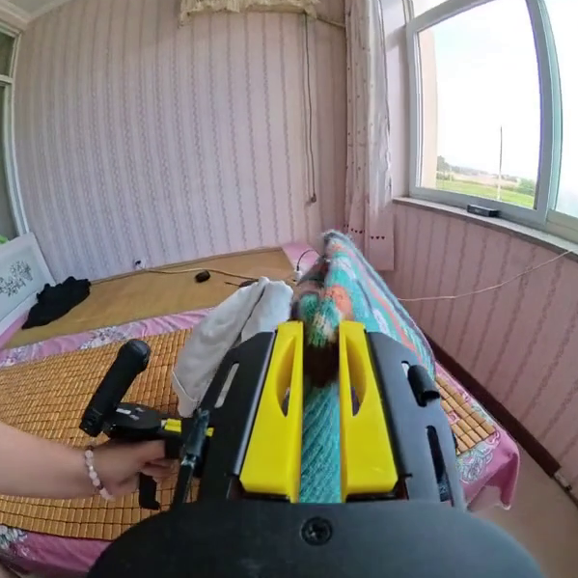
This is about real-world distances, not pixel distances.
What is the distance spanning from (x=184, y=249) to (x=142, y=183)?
2.202ft

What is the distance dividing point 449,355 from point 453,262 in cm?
67.9

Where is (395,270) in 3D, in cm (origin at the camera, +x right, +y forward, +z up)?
(92.6, 226.2, 17.6)

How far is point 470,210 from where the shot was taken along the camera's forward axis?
4.644 ft

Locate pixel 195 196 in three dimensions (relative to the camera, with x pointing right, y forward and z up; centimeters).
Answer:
(-78.8, 216.1, 78.0)

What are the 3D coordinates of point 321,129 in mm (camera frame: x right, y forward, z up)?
(258, 2176, 1410)

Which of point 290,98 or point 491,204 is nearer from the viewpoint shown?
point 491,204

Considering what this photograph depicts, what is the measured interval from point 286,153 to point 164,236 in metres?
1.25

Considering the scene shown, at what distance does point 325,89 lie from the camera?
6.649 ft

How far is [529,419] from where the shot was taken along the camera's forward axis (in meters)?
1.00

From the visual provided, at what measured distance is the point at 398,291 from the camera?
7.347ft

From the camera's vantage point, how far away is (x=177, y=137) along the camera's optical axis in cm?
194.6

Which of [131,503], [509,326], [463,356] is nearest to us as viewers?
[131,503]

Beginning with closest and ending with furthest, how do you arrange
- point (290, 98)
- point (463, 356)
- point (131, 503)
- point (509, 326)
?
point (131, 503) < point (509, 326) < point (463, 356) < point (290, 98)

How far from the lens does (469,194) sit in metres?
1.50

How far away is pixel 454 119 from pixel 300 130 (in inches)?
48.81

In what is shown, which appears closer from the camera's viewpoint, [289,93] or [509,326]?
[509,326]

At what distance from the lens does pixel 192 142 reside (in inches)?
78.49

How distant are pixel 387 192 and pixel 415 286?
787mm

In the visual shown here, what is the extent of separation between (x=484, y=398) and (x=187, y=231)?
102.01 inches

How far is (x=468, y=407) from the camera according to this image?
71.5 centimetres

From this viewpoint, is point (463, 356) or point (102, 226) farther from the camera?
point (102, 226)

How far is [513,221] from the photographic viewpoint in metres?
1.21
